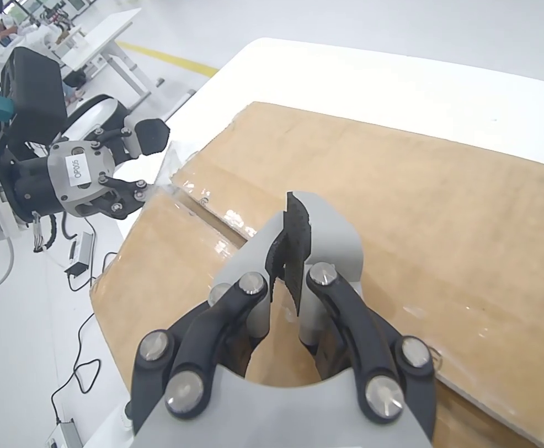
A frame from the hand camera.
- Could you estimate how far point (x=365, y=7) is from the camera? Measure in cm.
- About 159.1 cm
- Could you estimate how far point (x=442, y=226) is from the camera? Measure in cm.
- About 12.1 cm
- Could you estimate how far point (x=326, y=181) is from the camera? Measure in cm.
- About 16.7 cm
- Could you estimate how far point (x=10, y=114) is from the camera? Measure in cm.
- About 17.4 cm
